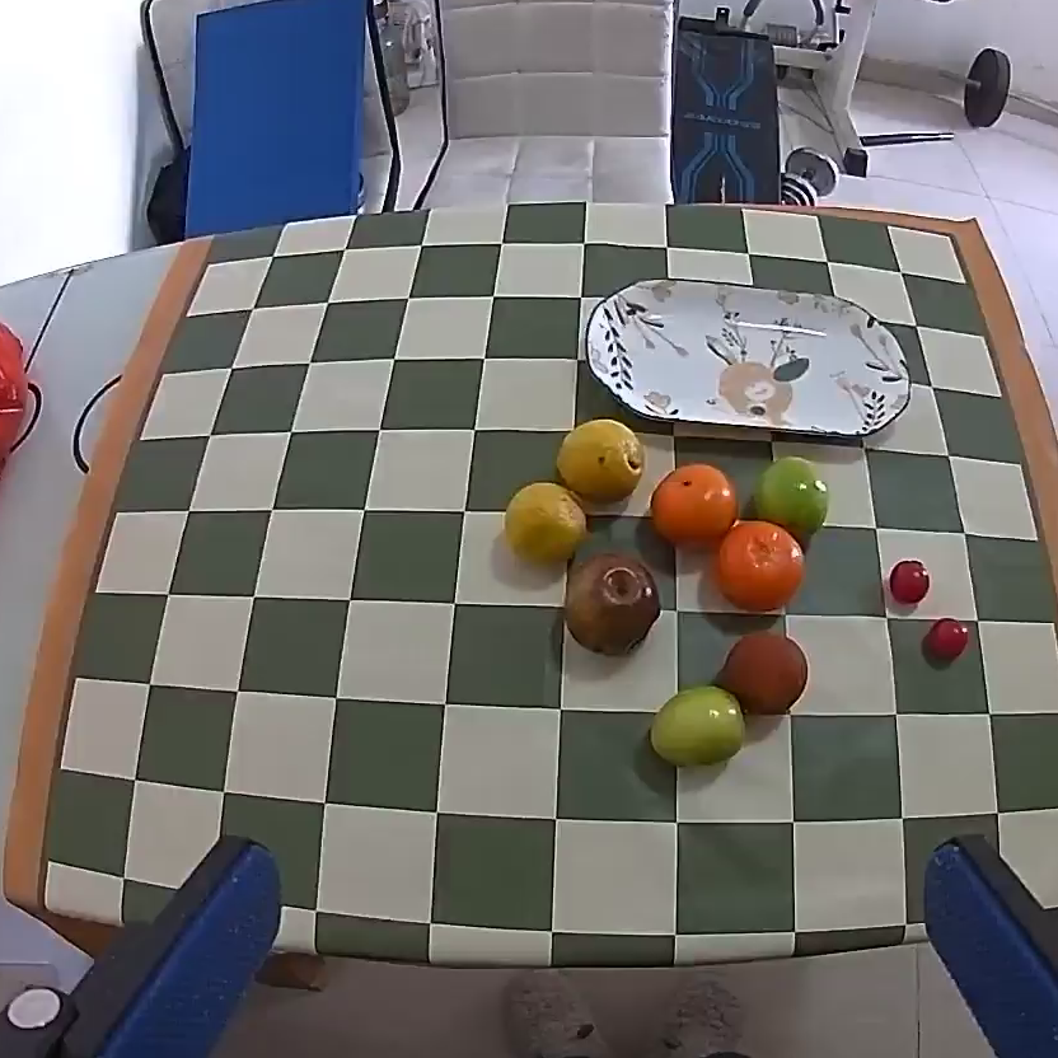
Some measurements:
In a largest-first ranking, would it be wrong to place the floral plate at 716,354 ahead of the lemon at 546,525? no
If each were laid down on its own shelf, which would need the shorter shelf, the lemon or the floral plate at 716,354? the lemon
